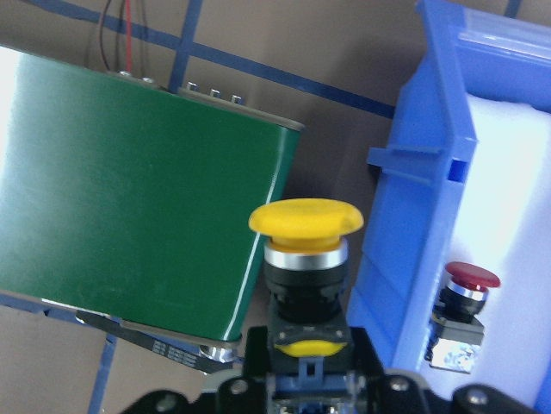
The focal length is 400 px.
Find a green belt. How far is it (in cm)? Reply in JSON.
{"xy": [129, 189], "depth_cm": 25.3}
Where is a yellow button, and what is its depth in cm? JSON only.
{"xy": [306, 221], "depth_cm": 13.8}
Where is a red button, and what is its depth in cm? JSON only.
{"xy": [465, 289], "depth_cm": 29.0}
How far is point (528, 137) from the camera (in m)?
0.30
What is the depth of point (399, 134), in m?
0.29
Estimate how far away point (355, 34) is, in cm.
30.9
